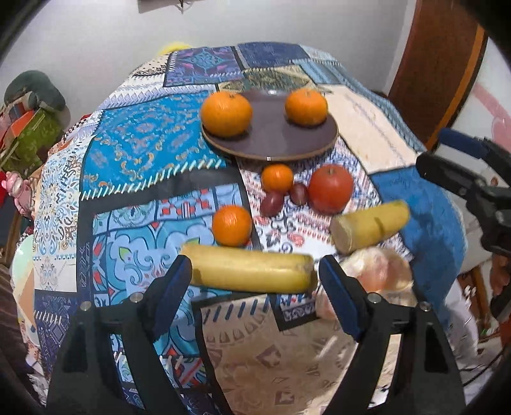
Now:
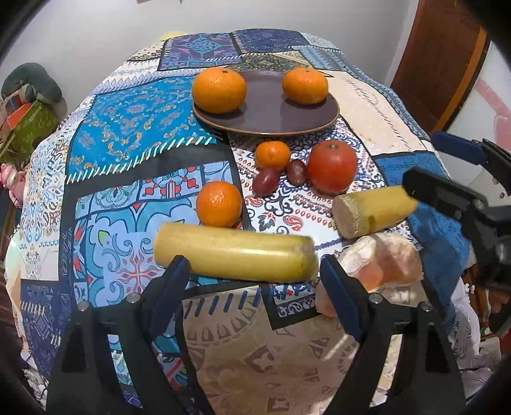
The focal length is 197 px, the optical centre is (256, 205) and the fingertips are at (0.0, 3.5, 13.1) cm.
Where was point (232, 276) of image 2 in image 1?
[244, 288]
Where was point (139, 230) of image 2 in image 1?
[159, 247]
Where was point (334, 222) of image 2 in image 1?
[332, 238]
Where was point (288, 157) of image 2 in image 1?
[291, 180]
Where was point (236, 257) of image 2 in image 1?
[247, 272]
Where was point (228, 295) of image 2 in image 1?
[241, 303]
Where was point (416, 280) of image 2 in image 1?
[406, 288]
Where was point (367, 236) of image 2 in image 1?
[361, 249]
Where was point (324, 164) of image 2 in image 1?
[323, 187]
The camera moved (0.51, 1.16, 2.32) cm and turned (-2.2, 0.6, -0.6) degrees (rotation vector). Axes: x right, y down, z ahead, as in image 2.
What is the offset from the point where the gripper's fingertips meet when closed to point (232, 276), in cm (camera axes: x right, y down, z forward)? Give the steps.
Same point in image 1: (244, 288)
Lens distortion: small
With the camera's turn undone = (244, 288) rotated by (2.2, -0.6, 0.6) degrees = (241, 279)
Shift in x = 241 - 232 = 9 px, too small to triangulate
Depth by eye ≈ 12.2 cm
Right of the camera ≈ -1.6 cm
Down from the camera ≈ 4.6 cm
From the fingertips = (right, down, depth) - fingertips = (-1.6, 4.6, 12.2) - (0.0, 3.5, 13.1) = (-1.6, 1.1, -0.9) cm
If I closed now, would that point be between the fingertips? yes
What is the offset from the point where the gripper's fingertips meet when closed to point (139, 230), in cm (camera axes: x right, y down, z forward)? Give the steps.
Same point in image 1: (159, 247)
Lens distortion: too large to triangulate
Depth by eye ≈ 14.8 cm
Right of the camera ≈ -10.2 cm
Down from the camera ≈ 2.2 cm
From the fingertips = (right, down, depth) - fingertips = (-10.2, 2.2, 14.8) - (0.0, 3.5, 13.1) = (-10.2, -1.3, 1.7) cm
If I closed now, would that point be between the fingertips? no
